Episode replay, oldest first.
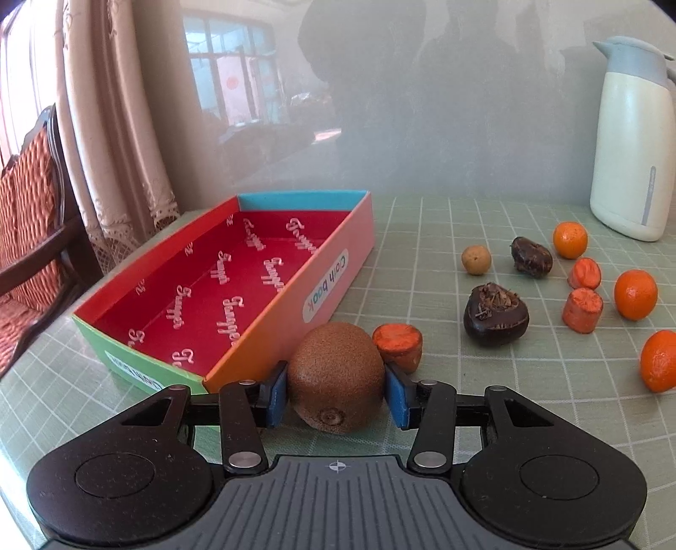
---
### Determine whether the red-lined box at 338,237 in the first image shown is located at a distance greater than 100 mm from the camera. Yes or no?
Yes.

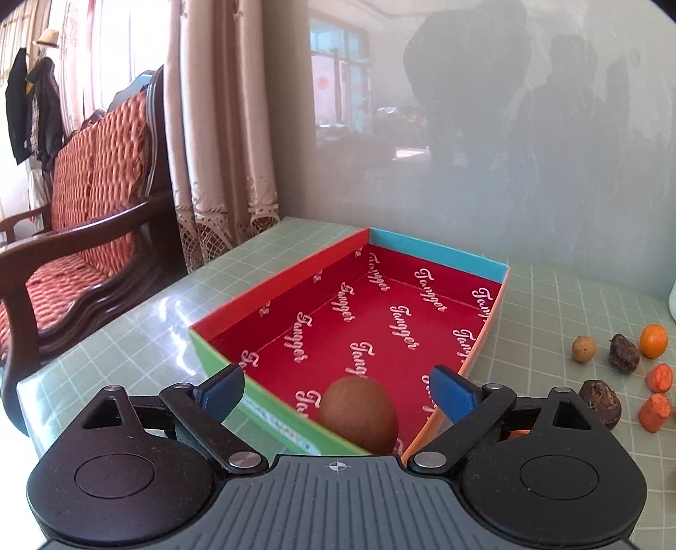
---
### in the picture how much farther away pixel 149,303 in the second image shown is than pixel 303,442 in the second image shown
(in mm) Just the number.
178

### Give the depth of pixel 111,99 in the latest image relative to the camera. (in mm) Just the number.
739

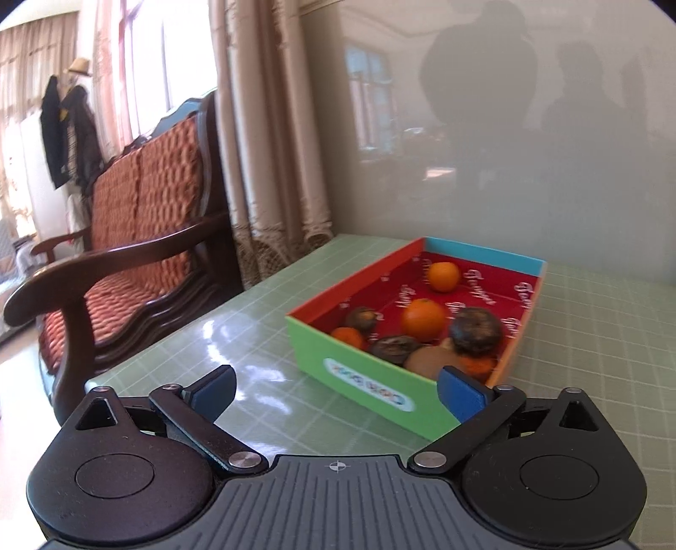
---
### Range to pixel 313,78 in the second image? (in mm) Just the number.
487

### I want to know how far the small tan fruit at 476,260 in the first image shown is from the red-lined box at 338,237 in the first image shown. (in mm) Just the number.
120

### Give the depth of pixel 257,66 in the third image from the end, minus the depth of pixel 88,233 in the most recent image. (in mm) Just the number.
-1194

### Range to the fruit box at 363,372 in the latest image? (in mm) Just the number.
214

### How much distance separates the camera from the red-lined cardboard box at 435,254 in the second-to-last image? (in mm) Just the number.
329

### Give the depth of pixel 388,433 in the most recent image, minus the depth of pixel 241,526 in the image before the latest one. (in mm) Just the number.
173

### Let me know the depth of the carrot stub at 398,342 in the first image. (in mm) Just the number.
176

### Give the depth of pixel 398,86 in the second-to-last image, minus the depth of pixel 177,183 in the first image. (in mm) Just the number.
-158

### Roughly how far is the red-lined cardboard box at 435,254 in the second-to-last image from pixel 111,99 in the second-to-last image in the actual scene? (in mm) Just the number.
1181

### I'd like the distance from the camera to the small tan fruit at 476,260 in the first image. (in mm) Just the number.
250

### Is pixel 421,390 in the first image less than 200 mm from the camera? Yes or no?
Yes.

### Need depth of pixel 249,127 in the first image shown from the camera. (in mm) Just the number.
486

